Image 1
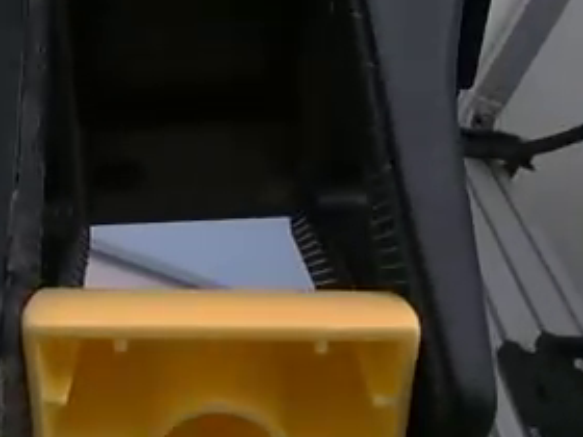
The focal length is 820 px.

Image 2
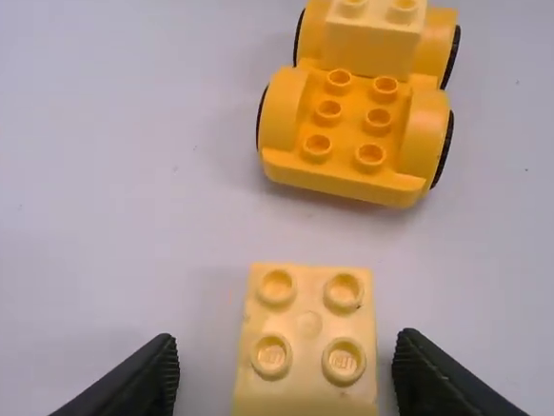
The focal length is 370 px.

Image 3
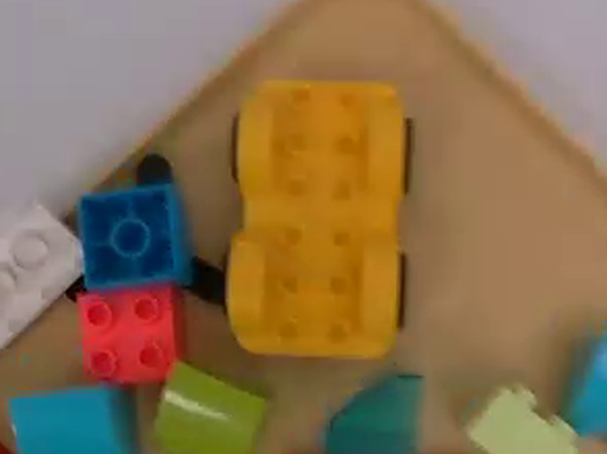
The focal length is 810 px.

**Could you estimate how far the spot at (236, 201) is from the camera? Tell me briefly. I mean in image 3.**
That's 30.9 cm.

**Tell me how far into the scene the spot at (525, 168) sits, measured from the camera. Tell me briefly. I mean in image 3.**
Roughly 30.3 cm from the viewpoint.

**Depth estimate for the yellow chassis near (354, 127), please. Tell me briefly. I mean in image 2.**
Roughly 11.9 cm from the viewpoint.

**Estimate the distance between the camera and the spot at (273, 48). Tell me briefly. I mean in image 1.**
About 12.6 cm from the camera.

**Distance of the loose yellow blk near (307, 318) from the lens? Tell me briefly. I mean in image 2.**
About 8.7 cm from the camera.

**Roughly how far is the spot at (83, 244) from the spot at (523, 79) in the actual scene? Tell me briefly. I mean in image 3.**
I get 17.5 cm.

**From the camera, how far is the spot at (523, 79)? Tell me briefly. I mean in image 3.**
31.5 cm or so.

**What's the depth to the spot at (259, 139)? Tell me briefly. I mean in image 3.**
The camera is 28.0 cm from the spot at (259, 139).

